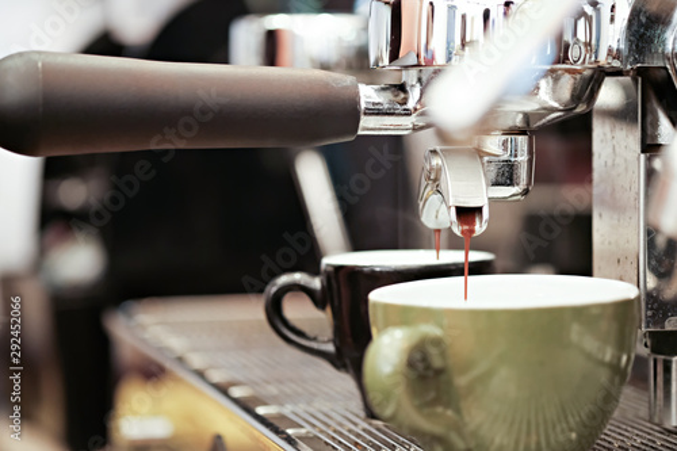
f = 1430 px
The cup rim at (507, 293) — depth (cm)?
52.2

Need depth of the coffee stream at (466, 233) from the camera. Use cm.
48.9

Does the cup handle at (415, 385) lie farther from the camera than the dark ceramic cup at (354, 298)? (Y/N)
N

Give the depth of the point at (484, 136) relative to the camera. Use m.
0.505

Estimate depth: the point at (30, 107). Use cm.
45.0

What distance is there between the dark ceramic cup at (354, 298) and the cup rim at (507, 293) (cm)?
8.6

